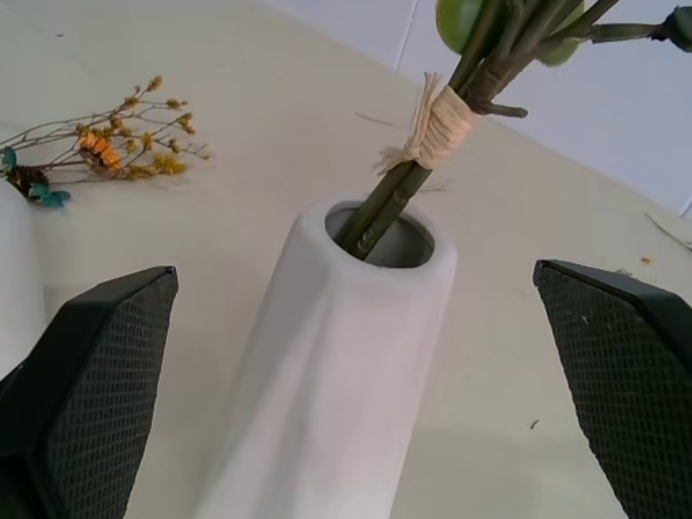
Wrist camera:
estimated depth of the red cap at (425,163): not found
pixel (318,251) vs pixel (98,485) farther: pixel (318,251)
true distance pixel (253,382) to the cone vase at (332,384): 3.4 cm
